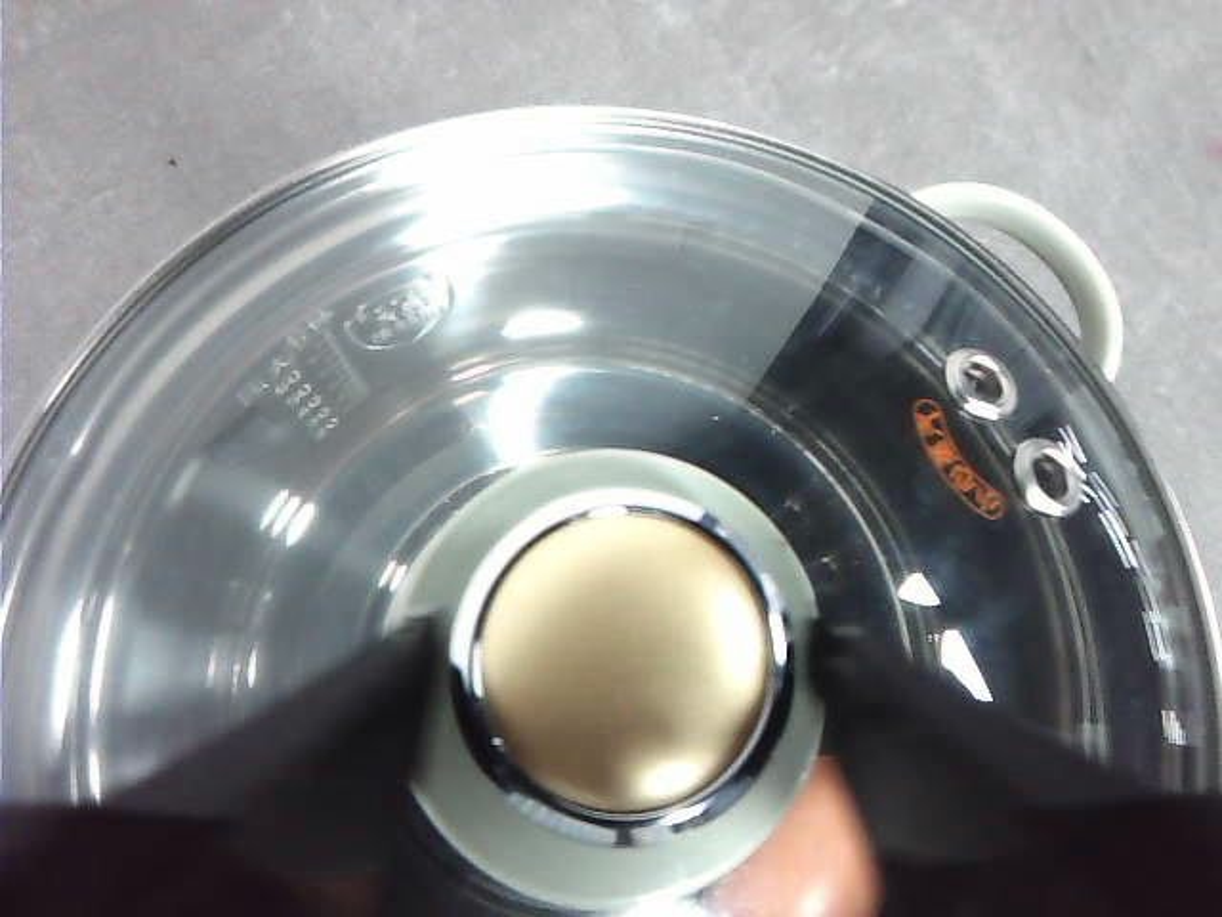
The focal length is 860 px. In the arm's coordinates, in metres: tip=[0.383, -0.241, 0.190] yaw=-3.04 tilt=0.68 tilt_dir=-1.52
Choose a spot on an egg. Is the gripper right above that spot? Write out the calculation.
Egg: at (827, 864)
Going straight down, the gripper lands at: (624, 634)
Error right in the picture ≈ 0.037 m
Error up in the picture ≈ -0.036 m
Picture right, in the arm's axes = (cos(yaw), sin(yaw)) = (cos(-3.04), sin(-3.04)) = (-0.995, -0.101)
Picture up, in the arm's axes = (-sin(yaw), cos(yaw)) = (0.101, -0.995)
Move = error right × picture right + error up × picture up = 0.037 × (-0.995, -0.101) + (-0.036) × (0.101, -0.995) = (-0.040, 0.032) m
New position = tip + move = (0.383, -0.241) + (-0.040, 0.032) = (0.343, -0.209) m
Distance to move = √((-0.040)² + 0.032²) = 0.051 m
Lined up (within 0.02 m)? 0.051 ≥ 0.02, so no
